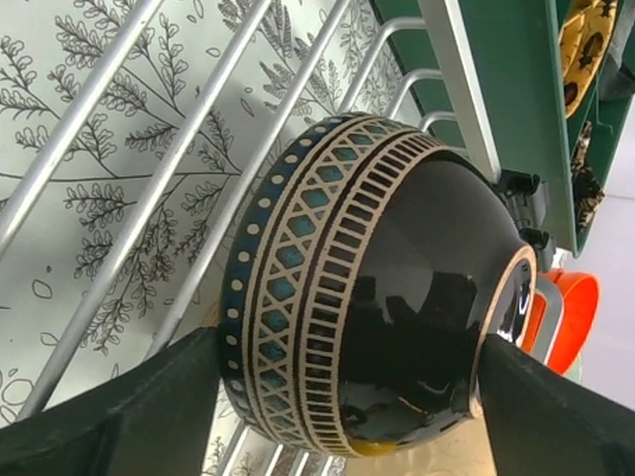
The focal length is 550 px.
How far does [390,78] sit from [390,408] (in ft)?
0.63

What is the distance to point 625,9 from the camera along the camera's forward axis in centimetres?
40.0

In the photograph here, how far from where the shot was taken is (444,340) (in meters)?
0.13

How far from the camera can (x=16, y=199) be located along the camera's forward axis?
98 millimetres

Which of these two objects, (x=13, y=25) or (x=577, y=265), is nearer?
(x=13, y=25)

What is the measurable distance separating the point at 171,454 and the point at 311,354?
3.8cm

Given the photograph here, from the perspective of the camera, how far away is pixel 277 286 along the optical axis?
0.13m

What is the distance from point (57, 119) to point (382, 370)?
0.344 ft

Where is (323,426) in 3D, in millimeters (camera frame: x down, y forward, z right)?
(49, 138, 2)

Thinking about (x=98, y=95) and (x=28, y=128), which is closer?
(x=98, y=95)

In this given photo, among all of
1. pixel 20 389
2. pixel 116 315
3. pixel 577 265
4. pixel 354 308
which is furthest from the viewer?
pixel 577 265

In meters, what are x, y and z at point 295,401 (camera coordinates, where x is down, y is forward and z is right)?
(0.041, 0.135, -0.005)

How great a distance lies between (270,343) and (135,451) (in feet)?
0.15

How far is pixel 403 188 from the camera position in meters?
0.13

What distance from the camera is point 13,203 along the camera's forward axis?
0.10 m

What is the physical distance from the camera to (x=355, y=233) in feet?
0.42

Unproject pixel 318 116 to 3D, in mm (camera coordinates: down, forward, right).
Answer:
(-51, 238, 1)

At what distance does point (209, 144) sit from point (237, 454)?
138 millimetres

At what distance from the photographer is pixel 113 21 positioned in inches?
6.07

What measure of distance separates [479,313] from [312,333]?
0.04 metres

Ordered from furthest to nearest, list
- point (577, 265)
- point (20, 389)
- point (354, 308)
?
point (577, 265), point (20, 389), point (354, 308)

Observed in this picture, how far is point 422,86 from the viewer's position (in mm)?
286
